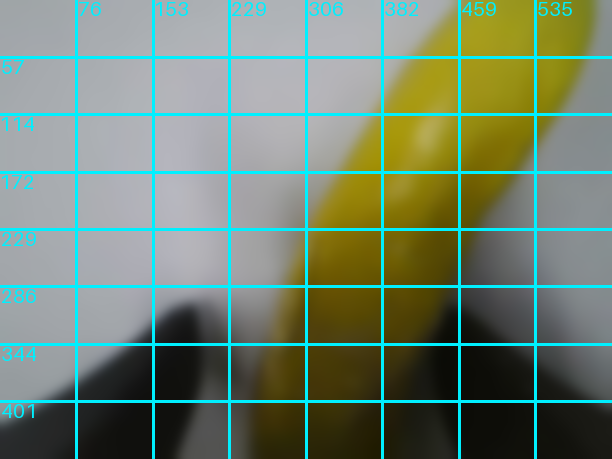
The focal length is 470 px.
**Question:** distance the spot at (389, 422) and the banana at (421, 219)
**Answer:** The distance is about 4.4 cm.

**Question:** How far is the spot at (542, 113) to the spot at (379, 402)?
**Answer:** I get 6.2 cm.

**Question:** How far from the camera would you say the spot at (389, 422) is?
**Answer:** 9.7 cm.

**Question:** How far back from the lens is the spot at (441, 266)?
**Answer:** I'd say 8.8 cm.

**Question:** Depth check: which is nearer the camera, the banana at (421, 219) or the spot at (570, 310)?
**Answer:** The nearer one is the banana at (421, 219).

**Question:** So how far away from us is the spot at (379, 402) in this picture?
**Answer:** Somewhere near 9.3 cm.

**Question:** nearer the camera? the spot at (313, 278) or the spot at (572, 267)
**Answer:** Pretty sure it's the spot at (313, 278).

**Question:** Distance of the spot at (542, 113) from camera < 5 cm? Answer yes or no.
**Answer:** No

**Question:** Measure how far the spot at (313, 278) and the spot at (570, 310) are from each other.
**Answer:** Best guess: 8.0 cm.

